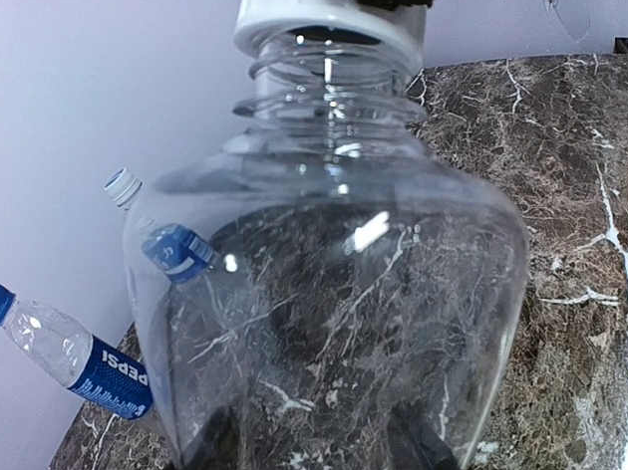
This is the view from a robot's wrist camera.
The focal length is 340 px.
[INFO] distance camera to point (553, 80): 16 inches.
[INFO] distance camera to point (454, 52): 24 inches.
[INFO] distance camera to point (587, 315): 8 inches.
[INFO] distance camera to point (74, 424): 15 inches.
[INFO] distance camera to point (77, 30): 16 inches.
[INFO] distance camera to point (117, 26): 18 inches.
